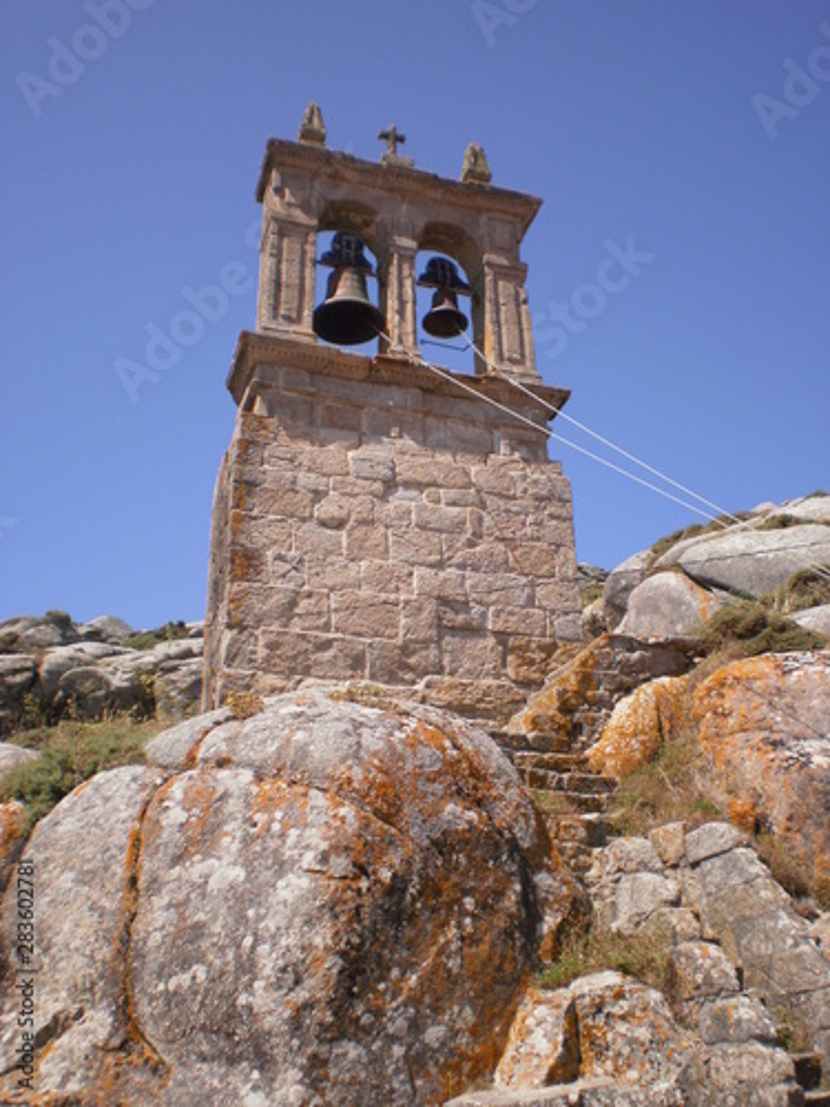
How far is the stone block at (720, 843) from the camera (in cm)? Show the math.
Edges: (685, 858), (747, 836)
Real size ~ 34.4 cm
Size in pixels = sqrt((747 - 685)**2 + (858 - 836)**2) = 66 px
Focal length ~ 950 px
Distance from the camera = focal length * real size / size in pixels = 950 * 34.4 / 66 = 495.2 cm
